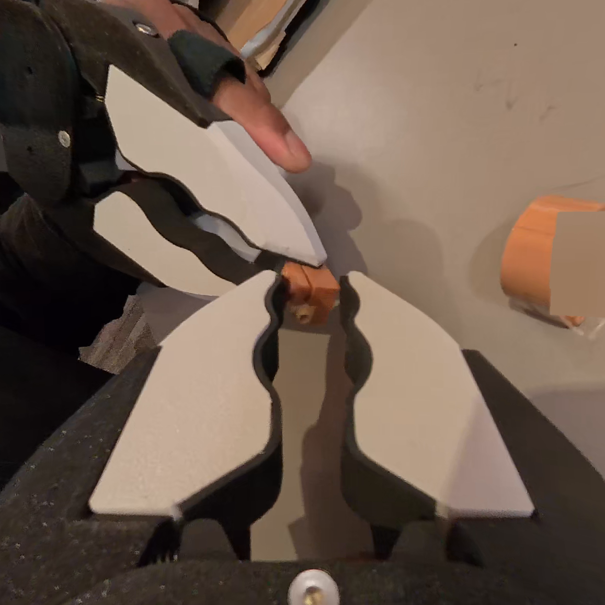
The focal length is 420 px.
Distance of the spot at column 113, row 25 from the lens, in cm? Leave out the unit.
13.2
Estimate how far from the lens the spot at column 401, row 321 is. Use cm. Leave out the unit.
10.3
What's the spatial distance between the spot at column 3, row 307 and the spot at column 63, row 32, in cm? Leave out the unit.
29.0
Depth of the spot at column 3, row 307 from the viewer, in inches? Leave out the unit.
14.1
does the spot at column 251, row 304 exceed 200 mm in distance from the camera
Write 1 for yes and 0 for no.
0
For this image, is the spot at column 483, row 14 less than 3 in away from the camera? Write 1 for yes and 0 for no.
0
